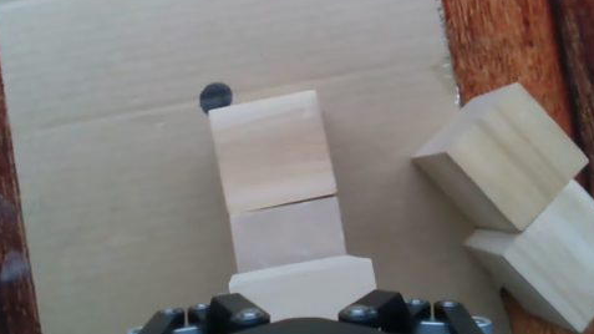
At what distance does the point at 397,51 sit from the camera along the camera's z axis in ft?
1.202

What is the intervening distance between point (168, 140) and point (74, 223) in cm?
8.0

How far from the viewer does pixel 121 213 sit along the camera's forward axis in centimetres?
36.6

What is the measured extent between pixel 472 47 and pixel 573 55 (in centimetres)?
6.7

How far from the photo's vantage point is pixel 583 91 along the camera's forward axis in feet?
1.211

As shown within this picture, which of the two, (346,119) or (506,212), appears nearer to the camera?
(506,212)

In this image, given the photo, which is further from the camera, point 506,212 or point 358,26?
point 358,26

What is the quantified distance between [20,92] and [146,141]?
0.089m

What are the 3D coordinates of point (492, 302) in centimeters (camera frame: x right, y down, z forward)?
(12.5, 8.6, 36.2)

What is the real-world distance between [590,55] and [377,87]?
0.476ft

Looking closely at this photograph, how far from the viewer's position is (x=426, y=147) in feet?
1.155

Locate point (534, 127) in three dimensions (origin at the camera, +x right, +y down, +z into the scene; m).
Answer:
(0.131, -0.022, 0.307)

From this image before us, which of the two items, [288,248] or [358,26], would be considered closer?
[288,248]

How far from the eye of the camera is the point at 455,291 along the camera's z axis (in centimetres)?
36.1

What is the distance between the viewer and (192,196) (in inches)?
14.36

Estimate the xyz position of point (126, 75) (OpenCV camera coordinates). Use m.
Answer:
(-0.111, -0.060, 0.368)

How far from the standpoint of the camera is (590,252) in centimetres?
30.6

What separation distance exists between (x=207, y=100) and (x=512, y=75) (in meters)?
0.203

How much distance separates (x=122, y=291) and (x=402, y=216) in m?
0.185

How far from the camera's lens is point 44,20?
371 mm

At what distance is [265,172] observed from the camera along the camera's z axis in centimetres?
30.4
